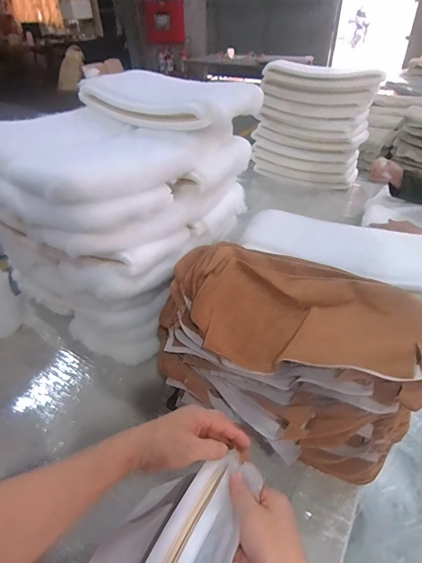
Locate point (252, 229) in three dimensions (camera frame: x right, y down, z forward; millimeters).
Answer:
(104, -132, 899)

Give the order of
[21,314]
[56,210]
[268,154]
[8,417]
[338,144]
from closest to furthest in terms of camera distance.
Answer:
[56,210] < [8,417] < [21,314] < [338,144] < [268,154]

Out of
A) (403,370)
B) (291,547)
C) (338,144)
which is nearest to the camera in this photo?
(291,547)

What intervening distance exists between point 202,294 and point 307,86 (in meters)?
1.188

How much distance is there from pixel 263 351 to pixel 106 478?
33.5 cm

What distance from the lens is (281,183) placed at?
168.1cm

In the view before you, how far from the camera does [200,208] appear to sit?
2.551 ft

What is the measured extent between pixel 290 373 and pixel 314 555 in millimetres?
290

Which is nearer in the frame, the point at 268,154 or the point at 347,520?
the point at 347,520

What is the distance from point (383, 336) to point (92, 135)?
703 millimetres

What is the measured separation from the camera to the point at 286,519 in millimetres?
392

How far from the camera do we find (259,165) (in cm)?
169.4

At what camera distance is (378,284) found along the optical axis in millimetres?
714

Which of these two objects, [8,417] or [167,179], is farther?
[8,417]

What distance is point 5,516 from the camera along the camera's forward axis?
32.6cm

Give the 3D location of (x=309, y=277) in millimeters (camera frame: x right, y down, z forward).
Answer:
(207, -9, 752)

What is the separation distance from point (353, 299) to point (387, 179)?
703mm

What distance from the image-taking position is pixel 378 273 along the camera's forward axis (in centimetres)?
79.3

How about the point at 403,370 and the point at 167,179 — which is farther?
the point at 167,179

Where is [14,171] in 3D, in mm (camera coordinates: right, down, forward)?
(-346, -194, 626)

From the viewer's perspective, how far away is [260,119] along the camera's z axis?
1591 millimetres

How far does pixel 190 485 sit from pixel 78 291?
0.461m

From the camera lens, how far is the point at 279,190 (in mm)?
1696
